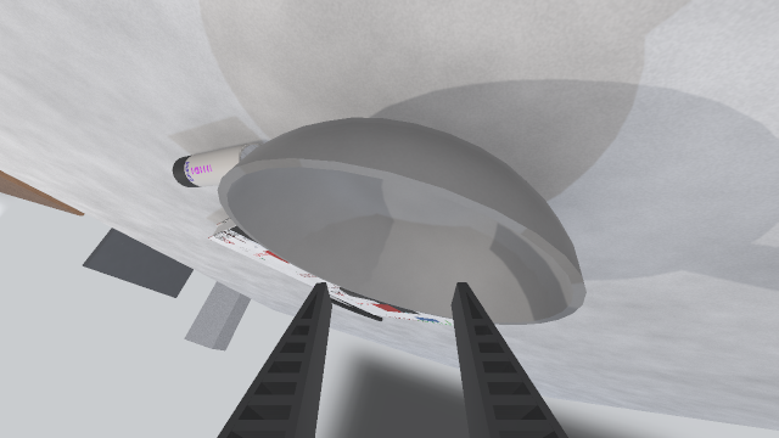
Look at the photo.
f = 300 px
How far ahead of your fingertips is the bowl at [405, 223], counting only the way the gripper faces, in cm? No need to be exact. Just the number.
5
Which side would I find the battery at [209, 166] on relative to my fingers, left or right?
left
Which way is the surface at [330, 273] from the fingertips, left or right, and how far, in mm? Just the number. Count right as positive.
-34
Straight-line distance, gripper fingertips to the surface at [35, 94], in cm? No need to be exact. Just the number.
23
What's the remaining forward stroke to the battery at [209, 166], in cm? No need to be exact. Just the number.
6
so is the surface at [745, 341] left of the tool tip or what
no
